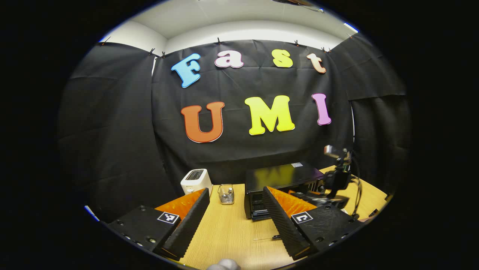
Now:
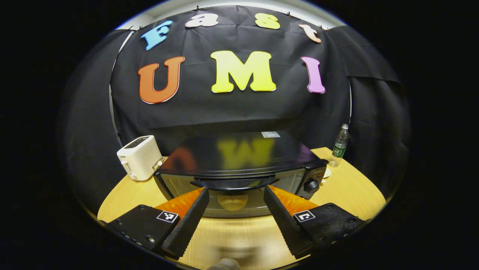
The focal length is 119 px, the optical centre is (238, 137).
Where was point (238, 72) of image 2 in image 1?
[267, 117]
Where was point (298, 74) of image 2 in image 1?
[310, 112]
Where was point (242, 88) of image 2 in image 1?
[271, 130]
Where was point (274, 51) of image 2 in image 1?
[291, 93]
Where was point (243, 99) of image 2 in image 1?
[271, 138]
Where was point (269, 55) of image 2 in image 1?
[288, 98]
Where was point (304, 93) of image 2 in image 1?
[315, 127]
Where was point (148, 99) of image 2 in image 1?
[196, 139]
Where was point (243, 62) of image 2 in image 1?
[269, 107]
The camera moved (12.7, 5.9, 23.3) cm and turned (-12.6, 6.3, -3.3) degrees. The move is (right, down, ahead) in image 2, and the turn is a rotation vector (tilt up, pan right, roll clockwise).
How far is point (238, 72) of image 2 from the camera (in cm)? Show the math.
Match in image 1: (267, 117)
Lens distortion: too large to triangulate
Estimated depth: about 52.9 cm
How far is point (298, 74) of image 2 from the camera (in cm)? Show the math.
Match in image 1: (310, 112)
Lens distortion: too large to triangulate
Estimated depth: about 52.4 cm
